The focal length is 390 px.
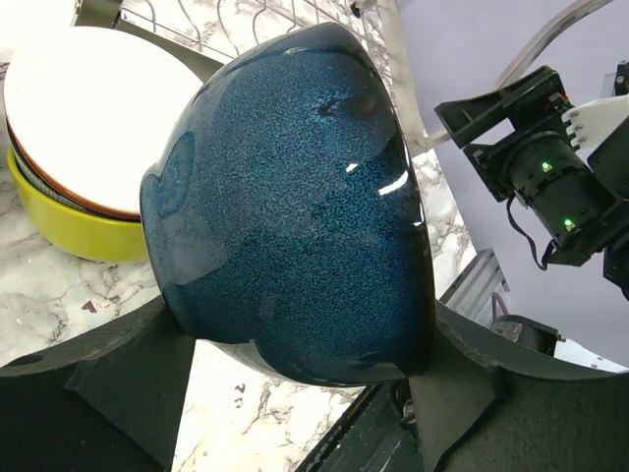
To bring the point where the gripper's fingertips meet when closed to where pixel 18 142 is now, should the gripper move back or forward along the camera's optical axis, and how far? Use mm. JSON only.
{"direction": "forward", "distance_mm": 28}

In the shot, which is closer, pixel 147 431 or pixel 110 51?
pixel 147 431

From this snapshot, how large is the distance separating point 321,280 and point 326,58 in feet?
0.173

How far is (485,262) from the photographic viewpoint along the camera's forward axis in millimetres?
705

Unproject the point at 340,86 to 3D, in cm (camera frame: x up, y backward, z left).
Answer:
(3.5, -8.8, -0.5)

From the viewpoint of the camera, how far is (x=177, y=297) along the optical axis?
106mm

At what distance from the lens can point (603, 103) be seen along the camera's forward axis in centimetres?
34.1

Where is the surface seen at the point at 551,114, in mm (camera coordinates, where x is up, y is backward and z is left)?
(116, -351, -216)

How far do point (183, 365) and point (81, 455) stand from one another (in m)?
0.052

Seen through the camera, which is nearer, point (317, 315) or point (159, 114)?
point (317, 315)

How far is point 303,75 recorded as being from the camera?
0.090m

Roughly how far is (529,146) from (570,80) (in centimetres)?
30.2

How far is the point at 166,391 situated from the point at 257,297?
4.6 centimetres

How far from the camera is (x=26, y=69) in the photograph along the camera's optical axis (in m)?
0.191

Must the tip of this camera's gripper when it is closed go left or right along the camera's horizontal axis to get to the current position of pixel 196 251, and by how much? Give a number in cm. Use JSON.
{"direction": "left", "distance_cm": 2.4}

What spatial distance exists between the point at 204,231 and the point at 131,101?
6.85 inches

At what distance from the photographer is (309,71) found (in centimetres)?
9.1

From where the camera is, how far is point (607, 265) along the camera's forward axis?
12.37 inches

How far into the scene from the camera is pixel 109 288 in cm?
27.4

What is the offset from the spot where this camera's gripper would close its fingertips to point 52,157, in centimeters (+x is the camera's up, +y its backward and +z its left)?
(5.9, -3.4, 12.1)

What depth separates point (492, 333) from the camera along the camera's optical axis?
3.67 inches

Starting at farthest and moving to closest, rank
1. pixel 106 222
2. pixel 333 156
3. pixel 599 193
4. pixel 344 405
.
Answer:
pixel 344 405
pixel 599 193
pixel 106 222
pixel 333 156

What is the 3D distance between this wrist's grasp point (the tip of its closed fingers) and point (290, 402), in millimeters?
246

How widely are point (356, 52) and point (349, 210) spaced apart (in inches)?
1.57

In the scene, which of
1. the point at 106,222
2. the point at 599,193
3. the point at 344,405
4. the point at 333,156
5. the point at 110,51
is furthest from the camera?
the point at 344,405

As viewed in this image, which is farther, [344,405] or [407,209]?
[344,405]

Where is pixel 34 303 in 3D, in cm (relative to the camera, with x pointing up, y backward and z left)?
(-4.0, -24.2, 18.0)
